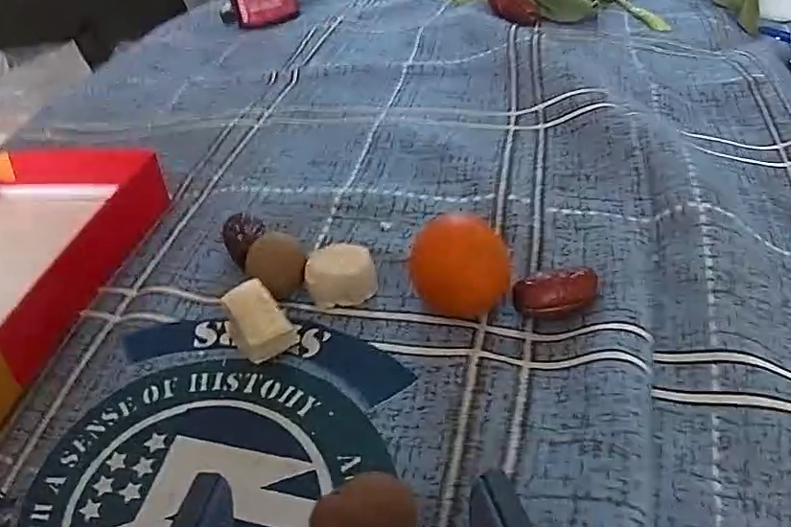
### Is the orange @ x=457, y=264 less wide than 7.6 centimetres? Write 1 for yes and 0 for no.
1

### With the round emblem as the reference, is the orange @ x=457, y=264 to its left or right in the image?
right

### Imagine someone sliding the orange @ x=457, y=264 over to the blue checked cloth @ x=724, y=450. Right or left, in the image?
right

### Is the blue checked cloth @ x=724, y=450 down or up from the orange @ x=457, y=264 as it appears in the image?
down

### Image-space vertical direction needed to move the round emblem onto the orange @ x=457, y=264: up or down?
up

